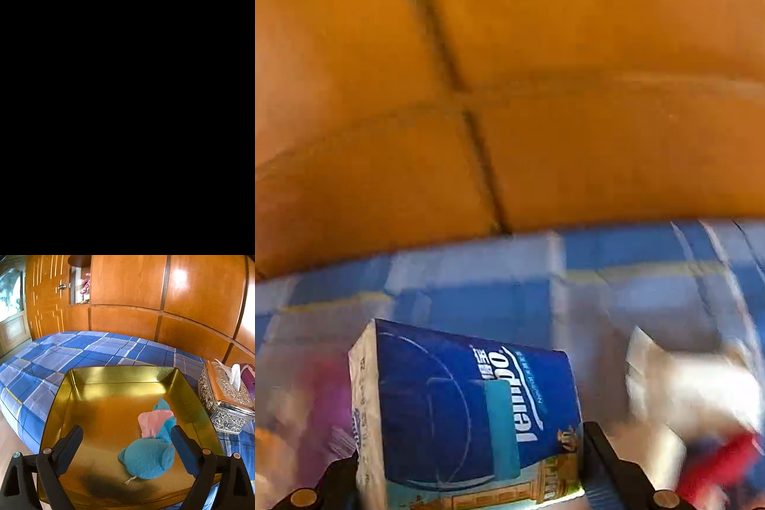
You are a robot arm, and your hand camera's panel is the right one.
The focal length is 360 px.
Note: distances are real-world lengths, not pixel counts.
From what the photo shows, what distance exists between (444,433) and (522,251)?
0.30 m

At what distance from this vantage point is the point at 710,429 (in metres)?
0.20

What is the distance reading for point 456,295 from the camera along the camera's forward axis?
349mm

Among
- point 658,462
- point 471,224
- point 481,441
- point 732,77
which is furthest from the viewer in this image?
point 471,224

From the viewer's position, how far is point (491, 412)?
88 mm

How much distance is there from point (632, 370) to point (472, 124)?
255 mm

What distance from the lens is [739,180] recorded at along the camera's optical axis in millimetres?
347

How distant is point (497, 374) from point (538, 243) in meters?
0.29

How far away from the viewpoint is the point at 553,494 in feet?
0.28

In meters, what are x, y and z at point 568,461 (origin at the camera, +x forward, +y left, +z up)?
(0.093, -0.019, -0.060)

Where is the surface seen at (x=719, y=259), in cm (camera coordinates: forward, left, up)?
(32.8, -21.6, 0.6)

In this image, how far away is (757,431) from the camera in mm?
206

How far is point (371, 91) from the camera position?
0.969 ft

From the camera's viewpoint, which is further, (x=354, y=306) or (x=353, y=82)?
(x=354, y=306)

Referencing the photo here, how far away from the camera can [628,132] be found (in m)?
0.33

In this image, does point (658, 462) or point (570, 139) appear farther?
point (570, 139)

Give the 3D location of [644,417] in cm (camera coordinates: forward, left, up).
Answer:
(21.5, -9.4, -10.6)

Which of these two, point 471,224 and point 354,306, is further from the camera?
point 471,224

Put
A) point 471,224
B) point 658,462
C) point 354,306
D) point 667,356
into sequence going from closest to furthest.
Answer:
point 658,462
point 667,356
point 354,306
point 471,224

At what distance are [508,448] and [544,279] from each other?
0.867 feet

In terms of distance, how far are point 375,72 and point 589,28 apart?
187mm

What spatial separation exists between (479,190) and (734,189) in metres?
0.29

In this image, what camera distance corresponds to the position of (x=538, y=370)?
107mm
